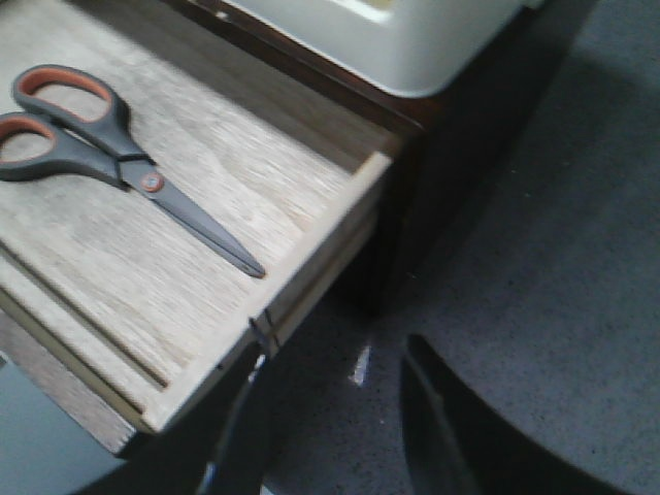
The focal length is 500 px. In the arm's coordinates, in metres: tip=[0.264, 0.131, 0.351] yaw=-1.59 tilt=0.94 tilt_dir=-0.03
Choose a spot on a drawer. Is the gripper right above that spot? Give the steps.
Drawer: pixel (142, 311)
Where the gripper would land: below the picture
Gap right in the picture ~ -0.090 m
Gap up in the picture ~ 0.068 m
Picture right, in the arm's axes = (cos(yaw), sin(yaw)) = (cos(-1.59), sin(-1.59)) = (-0.019, -1.000)
Picture up, in the arm's axes = (-sin(yaw), cos(yaw)) = (1.000, -0.019)
Move = gap right * picture right + gap up * picture up = -0.090 * (-0.019, -1.000) + 0.068 * (1.000, -0.019) = (0.070, 0.089) m
Goal = tip + move = (0.264, 0.131) + (0.070, 0.089) = (0.334, 0.220) m
Length of the move = sqrt(0.070**2 + 0.089**2) = 0.113 m
Lined up (within 0.02 m)? 0.113 >= 0.02, so no
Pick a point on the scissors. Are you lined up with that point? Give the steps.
Scissors: pixel (118, 162)
Where the gripper would land: below the picture
Gap right in the picture ~ -0.113 m
Gap up in the picture ~ 0.150 m
Picture right, in the arm's axes = (cos(yaw), sin(yaw)) = (cos(-1.59), sin(-1.59)) = (-0.019, -1.000)
Picture up, in the arm's axes = (-sin(yaw), cos(yaw)) = (1.000, -0.019)
Move = gap right * picture right + gap up * picture up = -0.113 * (-0.019, -1.000) + 0.150 * (1.000, -0.019) = (0.152, 0.110) m
Goal = tip + move = (0.264, 0.131) + (0.152, 0.110) = (0.416, 0.241) m
Length of the move = sqrt(0.152**2 + 0.110**2) = 0.188 m
Lined up (within 0.02 m)? 0.188 >= 0.02, so no
